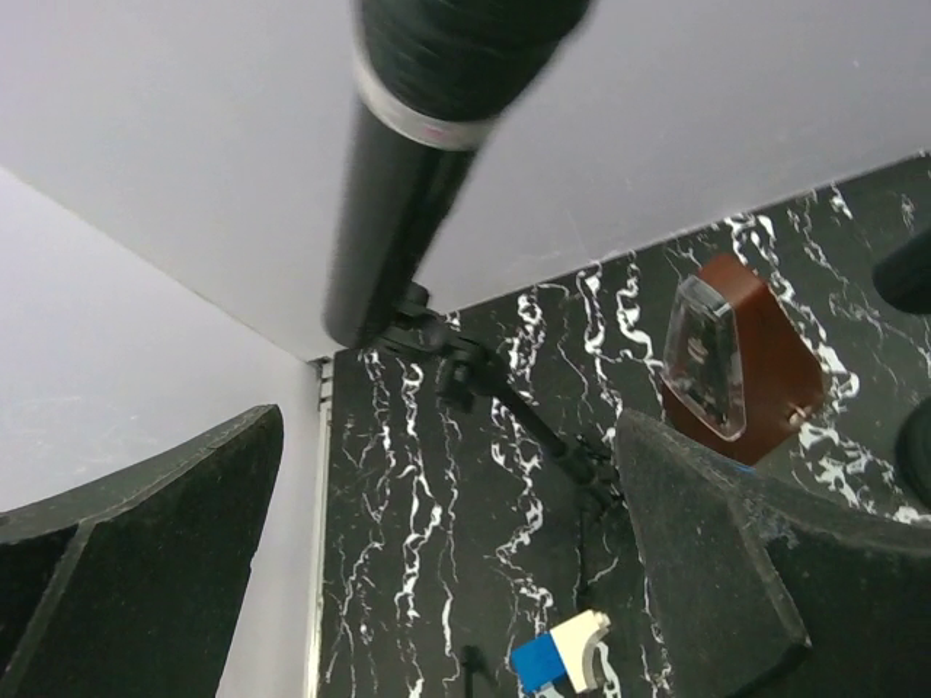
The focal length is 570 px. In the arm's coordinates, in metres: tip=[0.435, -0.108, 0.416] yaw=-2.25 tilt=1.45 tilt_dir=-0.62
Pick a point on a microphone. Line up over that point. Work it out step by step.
Microphone: at (438, 87)
Going straight down, the gripper lands at: (662, 613)
Gap right in the picture ~ 0.028 m, ignoring height (the point only appears left of the landing spot because of the viewpoint)
Gap up in the picture ~ 0.037 m
Picture right, in the arm's axes = (cos(yaw), sin(yaw)) = (cos(-2.25), sin(-2.25)) = (-0.628, -0.778)
Picture up, in the arm's axes = (-sin(yaw), cos(yaw)) = (0.778, -0.628)
Move = gap right * picture right + gap up * picture up = 0.028 * (-0.628, -0.778) + 0.037 * (0.778, -0.628) = (0.011, -0.045) m
Target = tip + move = (0.435, -0.108) + (0.011, -0.045) = (0.446, -0.153) m
Distance to move = sqrt(0.011**2 + (-0.045)**2) = 0.046 m
Lined up before moving (within 0.02 m)? 0.046 >= 0.02, so no
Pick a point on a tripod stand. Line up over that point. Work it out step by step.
Tripod stand: at (495, 384)
Going straight down, the gripper lands at: (662, 613)
Gap right in the picture ~ -0.029 m
Gap up in the picture ~ 0.074 m
Picture right, in the arm's axes = (cos(yaw), sin(yaw)) = (cos(-2.25), sin(-2.25)) = (-0.628, -0.778)
Picture up, in the arm's axes = (-sin(yaw), cos(yaw)) = (0.778, -0.628)
Move = gap right * picture right + gap up * picture up = -0.029 * (-0.628, -0.778) + 0.074 * (0.778, -0.628) = (0.076, -0.024) m
Target = tip + move = (0.435, -0.108) + (0.076, -0.024) = (0.511, -0.132) m
Distance to move = sqrt(0.076**2 + (-0.024)**2) = 0.080 m
Lined up before moving (within 0.02 m)? 0.080 >= 0.02, so no
